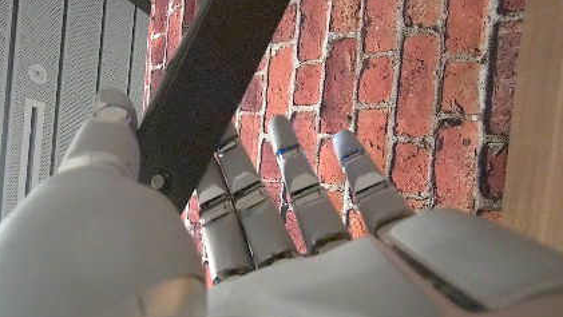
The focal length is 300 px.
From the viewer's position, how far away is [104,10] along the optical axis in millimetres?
1419

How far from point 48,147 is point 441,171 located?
1.421 meters

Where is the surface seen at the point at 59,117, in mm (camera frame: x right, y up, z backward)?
(-1000, 177, -1201)

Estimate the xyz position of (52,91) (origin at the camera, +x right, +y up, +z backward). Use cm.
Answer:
(-100.6, 27.6, -117.6)

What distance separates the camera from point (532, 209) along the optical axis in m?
0.442

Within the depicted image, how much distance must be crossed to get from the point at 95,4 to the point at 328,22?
128.3cm

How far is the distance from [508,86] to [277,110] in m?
0.396

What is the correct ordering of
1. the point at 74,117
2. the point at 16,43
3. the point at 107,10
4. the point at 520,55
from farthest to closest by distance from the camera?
the point at 107,10 → the point at 74,117 → the point at 16,43 → the point at 520,55

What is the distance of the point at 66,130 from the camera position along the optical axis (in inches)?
48.32

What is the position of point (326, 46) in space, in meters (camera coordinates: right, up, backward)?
(0.087, 0.214, -0.683)

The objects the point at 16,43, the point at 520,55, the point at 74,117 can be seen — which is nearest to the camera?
the point at 520,55

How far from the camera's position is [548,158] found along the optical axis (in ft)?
1.384

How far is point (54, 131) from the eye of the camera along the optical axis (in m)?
1.180

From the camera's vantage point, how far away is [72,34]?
1265mm

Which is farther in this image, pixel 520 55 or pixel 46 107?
pixel 46 107

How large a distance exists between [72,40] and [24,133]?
0.454 meters

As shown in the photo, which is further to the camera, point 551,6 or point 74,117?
point 74,117

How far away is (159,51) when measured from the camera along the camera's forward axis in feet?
2.823

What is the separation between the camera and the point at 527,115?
0.508 metres

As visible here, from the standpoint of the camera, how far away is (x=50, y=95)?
1166mm

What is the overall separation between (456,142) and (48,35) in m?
1.491

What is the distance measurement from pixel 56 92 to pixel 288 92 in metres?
1.131

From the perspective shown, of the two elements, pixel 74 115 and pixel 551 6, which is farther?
pixel 74 115
